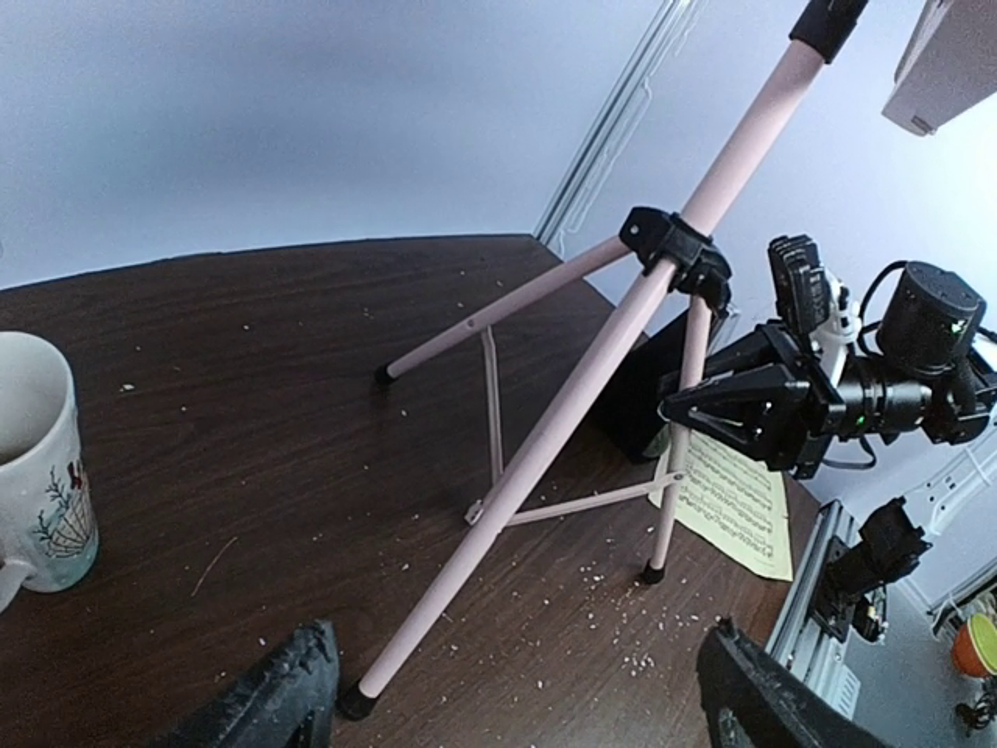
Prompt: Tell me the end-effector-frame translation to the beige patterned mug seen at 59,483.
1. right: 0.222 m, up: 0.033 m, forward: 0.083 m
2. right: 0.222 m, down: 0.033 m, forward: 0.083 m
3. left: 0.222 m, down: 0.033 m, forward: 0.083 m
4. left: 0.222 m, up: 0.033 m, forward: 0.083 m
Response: 3

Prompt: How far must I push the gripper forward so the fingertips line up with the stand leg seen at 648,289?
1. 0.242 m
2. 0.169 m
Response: 2

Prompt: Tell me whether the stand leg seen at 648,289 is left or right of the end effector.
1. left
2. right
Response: 2

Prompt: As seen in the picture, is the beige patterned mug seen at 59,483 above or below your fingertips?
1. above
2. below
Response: 1

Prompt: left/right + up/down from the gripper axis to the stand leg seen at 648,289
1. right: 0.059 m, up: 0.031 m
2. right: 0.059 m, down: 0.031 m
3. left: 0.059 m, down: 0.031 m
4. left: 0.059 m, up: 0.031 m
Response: 1

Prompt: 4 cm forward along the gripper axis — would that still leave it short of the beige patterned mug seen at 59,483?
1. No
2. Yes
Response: 2

